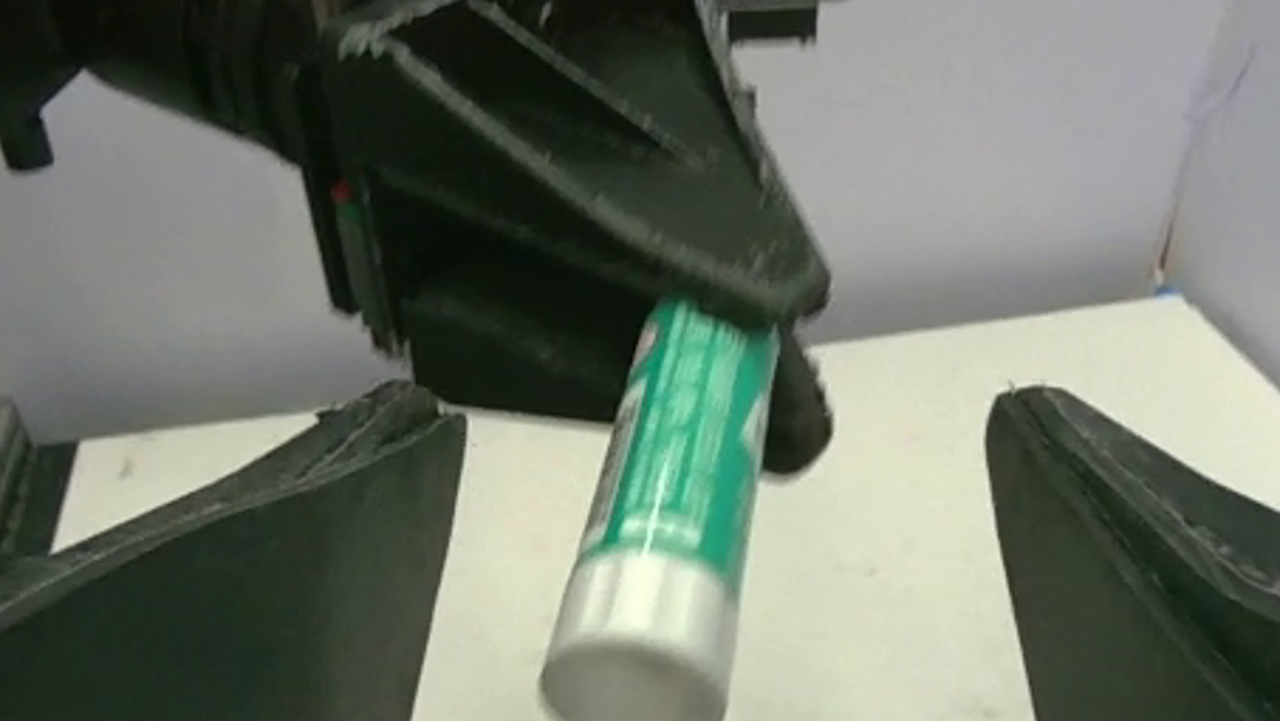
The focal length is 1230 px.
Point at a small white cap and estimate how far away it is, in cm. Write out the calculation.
Position in the image: (634, 682)
Edge pixels: (554, 637), (729, 672)
Size in pixels = √((729 − 554)² + (672 − 637)²) = 178 px
Real size ≈ 1.8 cm
Distance = focal length × real size / size in pixels = 1230 × 1.8 / 178 = 12.4 cm
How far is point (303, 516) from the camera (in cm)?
10.3
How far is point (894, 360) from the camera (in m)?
0.777
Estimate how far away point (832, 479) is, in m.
0.679
